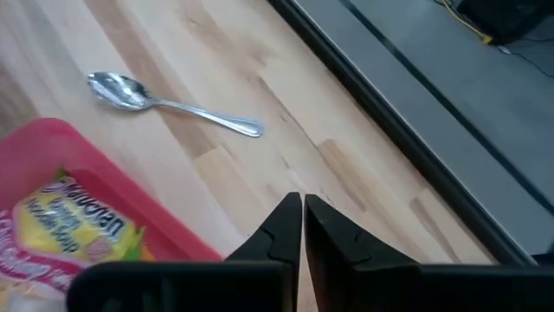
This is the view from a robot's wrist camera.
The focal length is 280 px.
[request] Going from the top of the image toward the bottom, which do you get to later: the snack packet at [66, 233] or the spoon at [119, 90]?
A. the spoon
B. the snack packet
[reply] B.
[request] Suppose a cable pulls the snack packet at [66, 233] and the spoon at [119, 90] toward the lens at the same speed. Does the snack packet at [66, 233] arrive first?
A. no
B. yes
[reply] B.
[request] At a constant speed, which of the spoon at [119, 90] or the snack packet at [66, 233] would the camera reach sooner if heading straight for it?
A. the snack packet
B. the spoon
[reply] A.
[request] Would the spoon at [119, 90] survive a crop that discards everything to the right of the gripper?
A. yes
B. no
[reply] A.
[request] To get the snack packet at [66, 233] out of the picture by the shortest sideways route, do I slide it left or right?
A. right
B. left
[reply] B.
